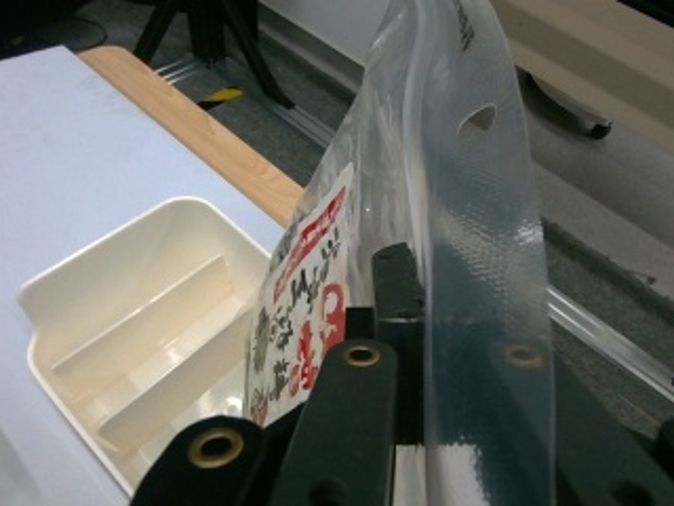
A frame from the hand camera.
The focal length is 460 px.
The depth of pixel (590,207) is 136.5 cm.
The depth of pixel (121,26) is 163.8 cm.
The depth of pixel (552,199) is 137.3 cm.
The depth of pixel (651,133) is 106.7 cm.
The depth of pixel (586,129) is 159.4 cm.
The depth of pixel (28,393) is 33.1 cm.
